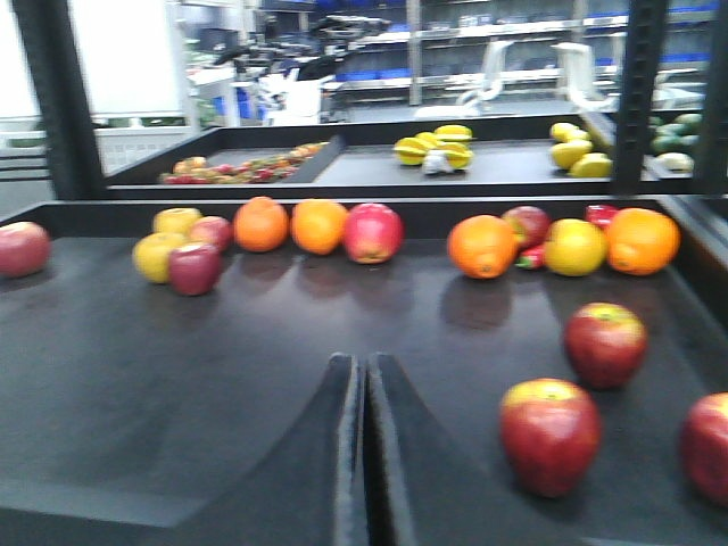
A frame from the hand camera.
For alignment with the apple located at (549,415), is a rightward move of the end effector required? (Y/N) Y.
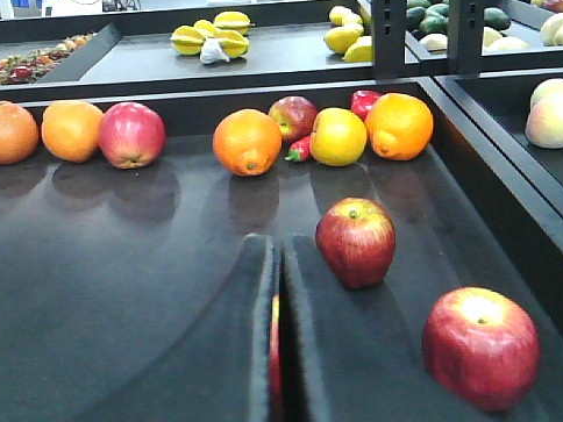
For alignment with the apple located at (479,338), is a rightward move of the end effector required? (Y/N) Y.
